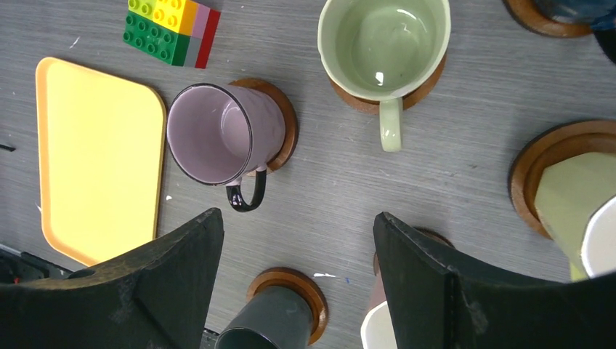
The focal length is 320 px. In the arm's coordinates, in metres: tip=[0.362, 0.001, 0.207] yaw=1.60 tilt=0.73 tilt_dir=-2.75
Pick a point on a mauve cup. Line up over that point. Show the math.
Mauve cup: pixel (225, 123)
Spot straight below the gripper: (357, 159)
Offset right in the image ≈ -0.147 m
Offset up in the image ≈ 0.036 m
Image right, in the arm's axes = (cos(yaw), sin(yaw)) = (cos(1.60), sin(1.60)) = (-0.029, 1.000)
Image up, in the arm's axes = (-sin(yaw), cos(yaw)) = (-1.000, -0.029)
Move = offset right × image right + offset up × image up = -0.147 × (-0.029, 1.000) + 0.036 × (-1.000, -0.029) = (-0.032, -0.148) m
Target = tip + move = (0.362, 0.001) + (-0.032, -0.148) = (0.330, -0.147) m
Length of the move = √((-0.032)² + (-0.148)²) = 0.151 m
Lined up before the move (within 0.02 m)? 0.151 ≥ 0.02, so no
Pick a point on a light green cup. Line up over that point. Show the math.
Light green cup: pixel (383, 36)
Spot straight below the gripper: (357, 159)
Offset right in the image ≈ 0.023 m
Offset up in the image ≈ 0.116 m
Image right, in the arm's axes = (cos(yaw), sin(yaw)) = (cos(1.60), sin(1.60)) = (-0.029, 1.000)
Image up, in the arm's axes = (-sin(yaw), cos(yaw)) = (-1.000, -0.029)
Move = offset right × image right + offset up × image up = 0.023 × (-0.029, 1.000) + 0.116 × (-1.000, -0.029) = (-0.117, 0.020) m
Target = tip + move = (0.362, 0.001) + (-0.117, 0.020) = (0.245, 0.021) m
Length of the move = √((-0.117)² + 0.020²) = 0.119 m
Lined up before the move (within 0.02 m)? 0.119 ≥ 0.02, so no
